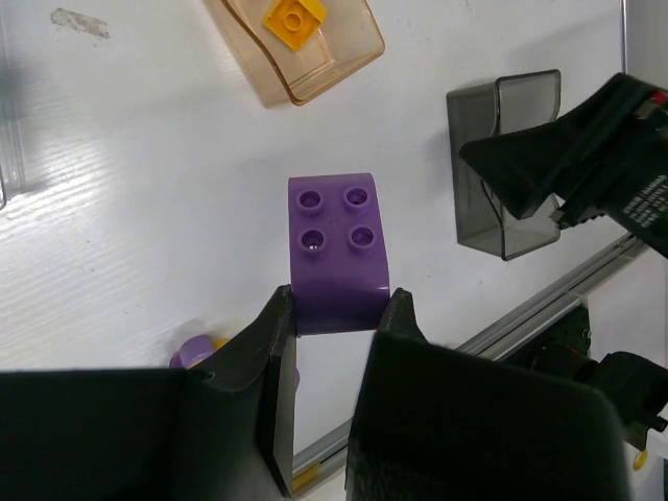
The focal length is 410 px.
camera-to-surface at [86, 476] distance ... 3 centimeters
nearer item, the purple brick at [336, 240] vs the bench at [136, 209] ... the purple brick
farther target (the grey box at [501, 94], the surface at [435, 135]) ... the surface at [435, 135]
real distance the purple brick at [336, 240] to the grey box at [501, 94] ... 27 centimeters
